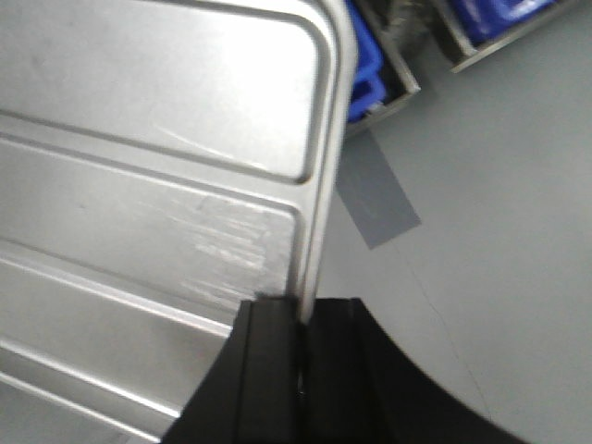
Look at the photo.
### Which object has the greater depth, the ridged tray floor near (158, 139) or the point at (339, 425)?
My answer is the ridged tray floor near (158, 139).

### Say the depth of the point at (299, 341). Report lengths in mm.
The camera is 96mm from the point at (299, 341).

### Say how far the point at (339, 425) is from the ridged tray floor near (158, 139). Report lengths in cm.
That's roughly 8.1cm.

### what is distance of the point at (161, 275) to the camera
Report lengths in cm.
That's 13.1cm.

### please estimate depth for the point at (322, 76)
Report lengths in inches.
I'd say 4.4in.

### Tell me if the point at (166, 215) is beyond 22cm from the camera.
No

